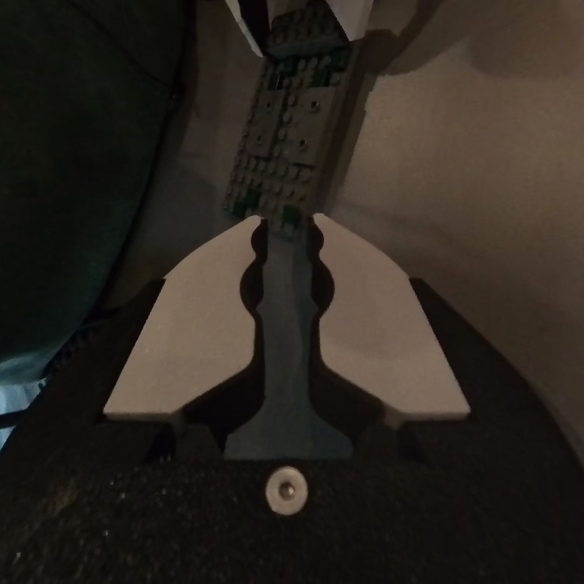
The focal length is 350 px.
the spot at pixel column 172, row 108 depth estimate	23 centimeters.
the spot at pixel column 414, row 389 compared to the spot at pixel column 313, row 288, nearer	The spot at pixel column 414, row 389.
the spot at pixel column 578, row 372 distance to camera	10 centimeters.
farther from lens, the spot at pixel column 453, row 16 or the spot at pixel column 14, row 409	The spot at pixel column 14, row 409.
